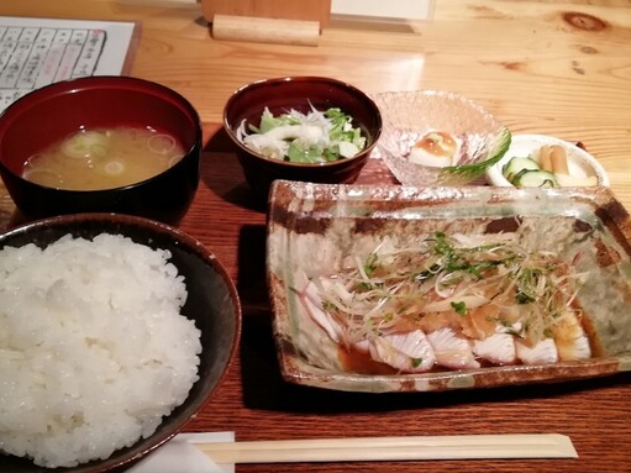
> Which is nearest the camera out of the chopsticks at column 393, row 448 and the soup broth at column 104, row 158?
the chopsticks
> Depth estimate for the white radish salad at column 304, row 136, please. I need it in cm.
47.8 centimeters
> is the camera less than 20 centimeters away from the shredded negi topping at column 451, row 289
no
> Give the depth of the small bowl with salad at column 301, row 130 relative to the camera. I need it in cm.
48.0 centimeters
